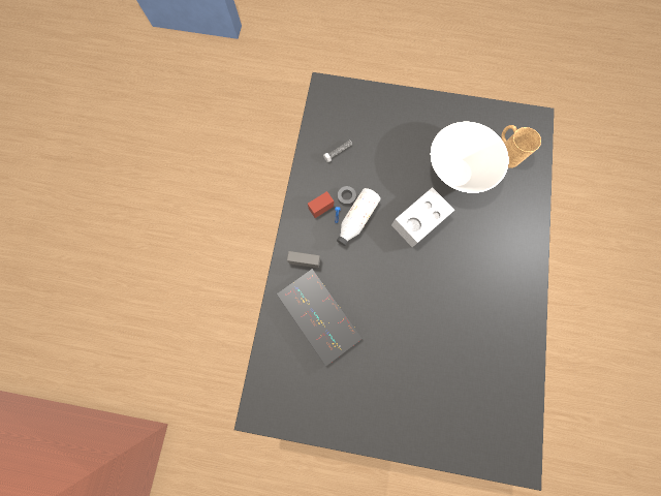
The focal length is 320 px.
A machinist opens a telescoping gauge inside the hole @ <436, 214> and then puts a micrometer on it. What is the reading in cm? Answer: 2.2
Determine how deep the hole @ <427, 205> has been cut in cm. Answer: 0.8
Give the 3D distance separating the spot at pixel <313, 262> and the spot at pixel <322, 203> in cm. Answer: 17.1
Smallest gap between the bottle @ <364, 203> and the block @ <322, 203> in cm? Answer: 4.9
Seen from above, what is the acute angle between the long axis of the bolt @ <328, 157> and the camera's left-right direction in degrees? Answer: 35
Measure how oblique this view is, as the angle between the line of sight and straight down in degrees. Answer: 12
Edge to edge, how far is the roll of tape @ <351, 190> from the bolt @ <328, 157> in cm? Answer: 9.1
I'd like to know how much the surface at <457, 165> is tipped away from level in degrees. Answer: 0
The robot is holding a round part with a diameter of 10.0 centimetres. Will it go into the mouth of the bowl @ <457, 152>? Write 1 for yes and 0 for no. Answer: 1
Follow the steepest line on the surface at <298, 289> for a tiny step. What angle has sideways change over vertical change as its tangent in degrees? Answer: 90
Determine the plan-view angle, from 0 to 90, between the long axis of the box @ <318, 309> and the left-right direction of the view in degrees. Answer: 54
